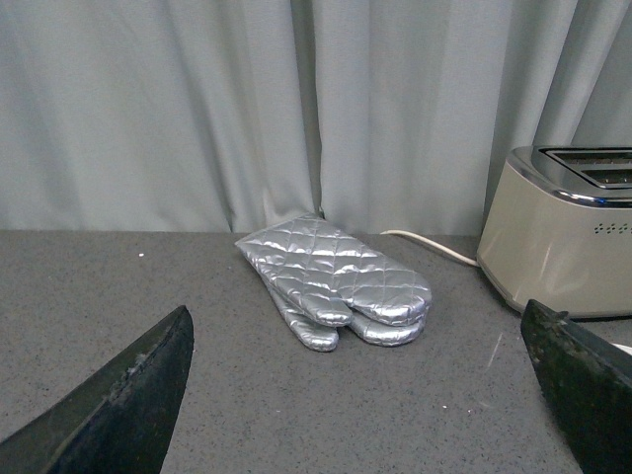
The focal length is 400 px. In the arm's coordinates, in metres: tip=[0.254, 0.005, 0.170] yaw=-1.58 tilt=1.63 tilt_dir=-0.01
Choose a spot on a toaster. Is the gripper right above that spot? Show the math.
Toaster: at (556, 244)
Spot straight below the gripper: below the picture
Gap right in the picture ≈ 0.263 m
Gap up in the picture ≈ 0.307 m
Picture right, in the arm's axes = (cos(yaw), sin(yaw)) = (cos(-1.58), sin(-1.58)) = (-0.009, -1.000)
Picture up, in the arm's axes = (-sin(yaw), cos(yaw)) = (1.000, -0.009)
Move = gap right × picture right + gap up × picture up = 0.263 × (-0.009, -1.000) + 0.307 × (1.000, -0.009) = (0.305, -0.266) m
New position = tip + move = (0.254, 0.005) + (0.305, -0.266) = (0.559, -0.261) m
Length of the move = √(0.305² + (-0.266)²) = 0.405 m
Lined up (within 0.02 m)? 0.405 ≥ 0.02, so no
